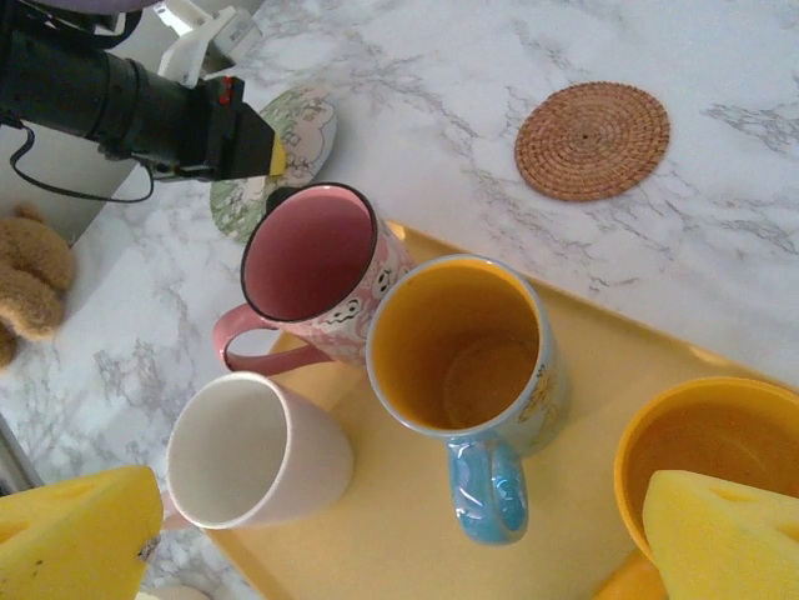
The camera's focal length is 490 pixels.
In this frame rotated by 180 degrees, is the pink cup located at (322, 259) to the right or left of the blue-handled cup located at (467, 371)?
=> right
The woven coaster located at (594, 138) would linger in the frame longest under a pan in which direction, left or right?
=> right
